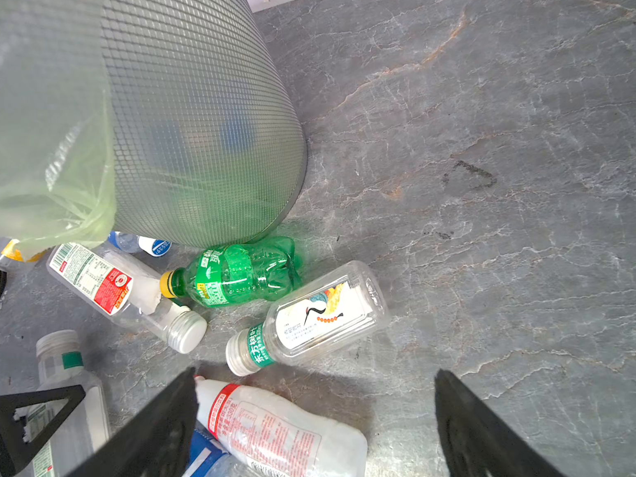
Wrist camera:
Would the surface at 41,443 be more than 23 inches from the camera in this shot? no
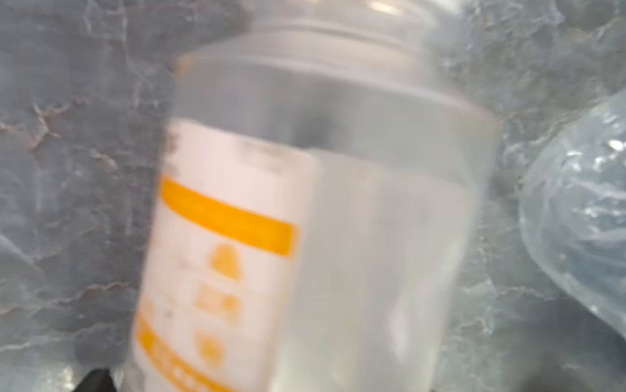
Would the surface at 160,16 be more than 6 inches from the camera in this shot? no
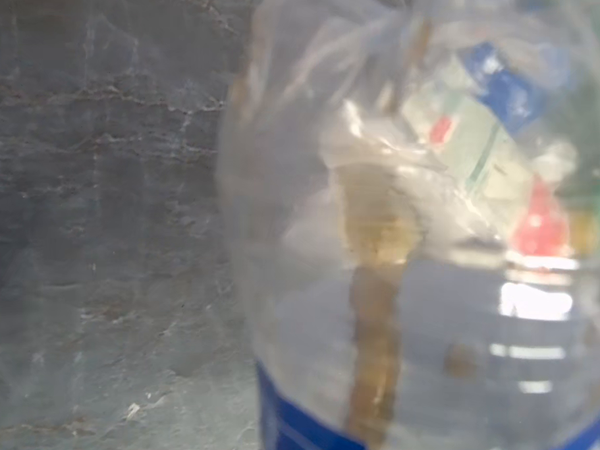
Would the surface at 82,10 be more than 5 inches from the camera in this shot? yes
